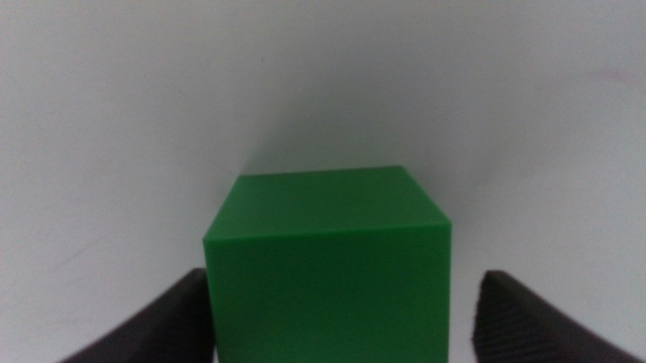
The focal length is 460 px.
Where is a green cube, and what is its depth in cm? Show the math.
Pixel: (328, 240)
Edge pixels: (207, 264), (449, 264)
Apparent size = 449 - 207 = 242 px
Real size: about 5.1 cm
Depth = focal length * real size / apparent size = 460 * 5.1 / 242 = 9.7 cm
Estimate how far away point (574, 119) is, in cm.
13.7
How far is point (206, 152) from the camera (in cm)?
13.6
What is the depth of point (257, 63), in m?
0.130
